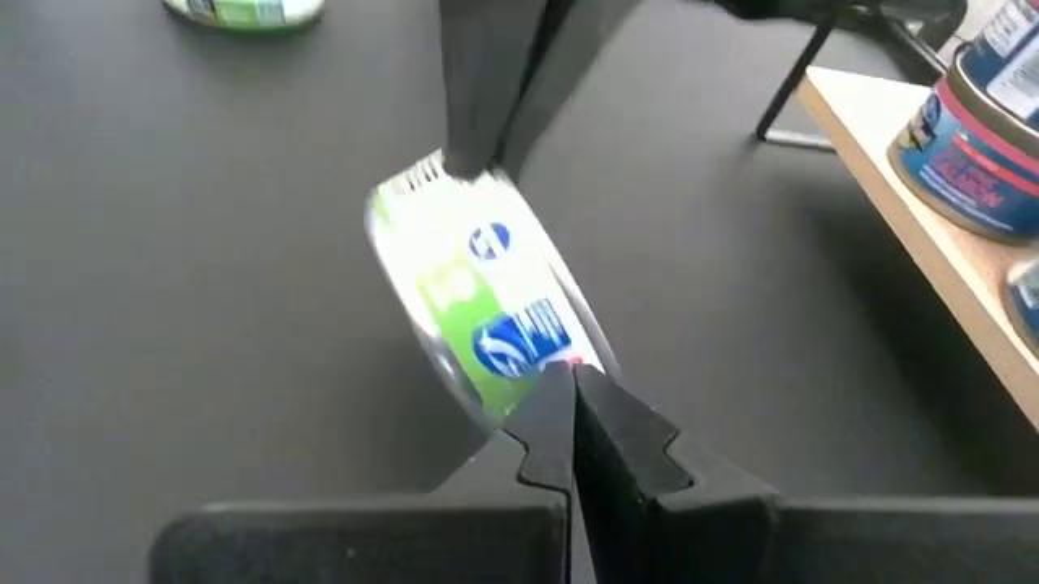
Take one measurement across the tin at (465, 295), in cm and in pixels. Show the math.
Actual span ≈ 3.6 cm
Edges: (413, 324), (554, 248)
Span in pixels = √((554 - 413)² + (324 - 248)²) = 160 px
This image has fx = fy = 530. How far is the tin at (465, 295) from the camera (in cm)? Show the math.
Depth = focal length · actual span / span in pixels = 530 · 3.6 / 160 = 11.9 cm
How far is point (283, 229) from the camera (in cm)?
19.9
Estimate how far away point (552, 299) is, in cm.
11.5
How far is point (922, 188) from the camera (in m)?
0.232
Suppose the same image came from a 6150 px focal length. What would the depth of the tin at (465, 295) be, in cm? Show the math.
Depth = focal length · actual span / span in pixels = 6150 · 3.6 / 160 = 138.4 cm
